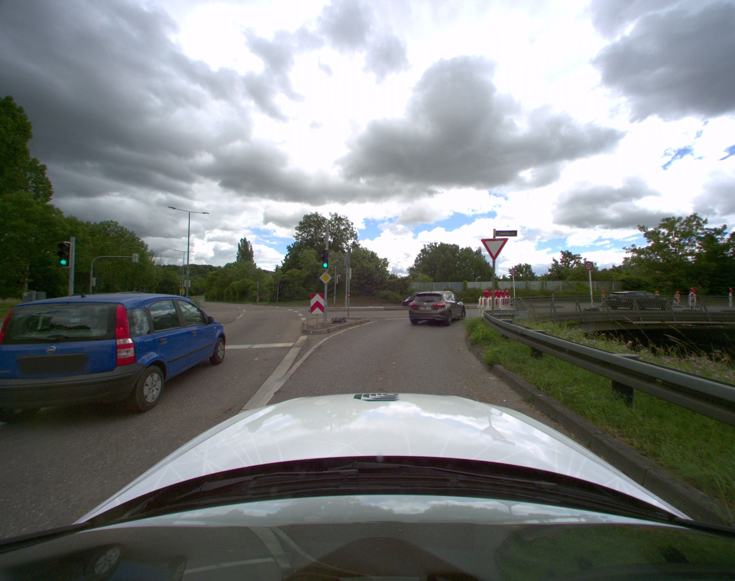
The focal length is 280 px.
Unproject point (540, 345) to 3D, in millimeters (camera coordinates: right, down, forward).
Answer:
(2838, 947, 4650)

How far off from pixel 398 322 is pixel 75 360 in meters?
11.2

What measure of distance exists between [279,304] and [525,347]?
29.9 metres

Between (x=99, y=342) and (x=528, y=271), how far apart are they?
8430 cm

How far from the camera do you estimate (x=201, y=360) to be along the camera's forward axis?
5001mm

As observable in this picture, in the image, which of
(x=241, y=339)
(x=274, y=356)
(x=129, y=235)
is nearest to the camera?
(x=274, y=356)

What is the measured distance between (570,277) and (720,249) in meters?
14.5

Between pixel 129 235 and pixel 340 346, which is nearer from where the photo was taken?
pixel 340 346

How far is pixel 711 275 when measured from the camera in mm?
32194

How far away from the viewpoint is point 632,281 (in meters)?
32.6

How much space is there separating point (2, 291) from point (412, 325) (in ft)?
194

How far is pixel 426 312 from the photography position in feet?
37.8

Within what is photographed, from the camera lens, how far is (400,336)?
9.30 m

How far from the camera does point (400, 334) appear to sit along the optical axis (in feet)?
31.5

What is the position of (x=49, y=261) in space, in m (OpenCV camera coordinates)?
(-59.29, -4.91, 50.51)

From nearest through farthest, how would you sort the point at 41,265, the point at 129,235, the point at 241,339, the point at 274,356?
the point at 274,356 < the point at 241,339 < the point at 129,235 < the point at 41,265

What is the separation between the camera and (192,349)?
4658mm

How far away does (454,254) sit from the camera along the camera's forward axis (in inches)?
2207

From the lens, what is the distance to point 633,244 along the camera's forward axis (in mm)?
35398

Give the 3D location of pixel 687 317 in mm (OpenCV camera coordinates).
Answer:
(19182, 1706, 16769)

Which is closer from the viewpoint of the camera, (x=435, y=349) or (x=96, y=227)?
(x=435, y=349)

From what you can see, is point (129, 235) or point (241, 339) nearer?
point (241, 339)

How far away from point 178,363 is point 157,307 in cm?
90
